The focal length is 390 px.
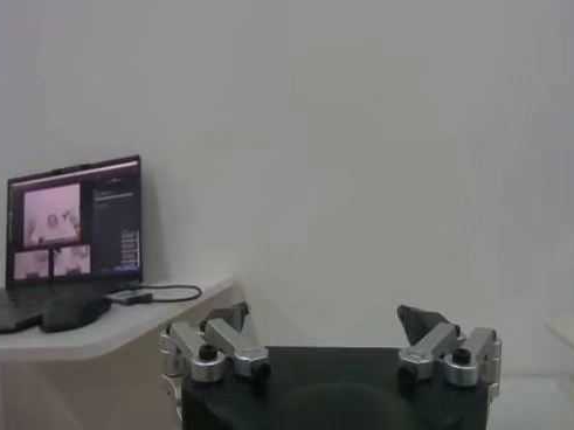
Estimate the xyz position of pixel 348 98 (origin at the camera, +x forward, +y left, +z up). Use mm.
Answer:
(670, -109, 202)

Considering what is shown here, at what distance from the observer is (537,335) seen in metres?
0.57

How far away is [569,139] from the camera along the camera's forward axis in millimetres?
569

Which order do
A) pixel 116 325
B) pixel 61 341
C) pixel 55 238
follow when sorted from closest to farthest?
pixel 61 341, pixel 116 325, pixel 55 238

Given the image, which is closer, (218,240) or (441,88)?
(441,88)

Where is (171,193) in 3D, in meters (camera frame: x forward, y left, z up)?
(0.766, 0.225, 0.042)

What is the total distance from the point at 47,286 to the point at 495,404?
805mm

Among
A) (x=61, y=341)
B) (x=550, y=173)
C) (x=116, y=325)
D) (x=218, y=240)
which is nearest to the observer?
(x=61, y=341)

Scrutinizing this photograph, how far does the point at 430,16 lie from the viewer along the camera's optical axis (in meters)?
0.63

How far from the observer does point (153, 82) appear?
0.78 m

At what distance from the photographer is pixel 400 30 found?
64.7 cm

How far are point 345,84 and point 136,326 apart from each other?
0.50 meters

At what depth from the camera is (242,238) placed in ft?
2.36

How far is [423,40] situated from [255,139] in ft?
1.10

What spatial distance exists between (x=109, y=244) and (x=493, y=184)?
70.1 centimetres

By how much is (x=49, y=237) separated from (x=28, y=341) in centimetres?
41.6

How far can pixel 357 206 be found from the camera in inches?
26.02

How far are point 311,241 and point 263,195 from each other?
0.12 meters

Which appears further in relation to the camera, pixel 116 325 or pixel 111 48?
pixel 111 48

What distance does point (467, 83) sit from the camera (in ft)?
2.02

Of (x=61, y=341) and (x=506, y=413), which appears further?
(x=506, y=413)

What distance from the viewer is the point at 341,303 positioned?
664mm

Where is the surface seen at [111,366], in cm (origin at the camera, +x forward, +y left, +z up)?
(79.9, 35.8, -30.9)
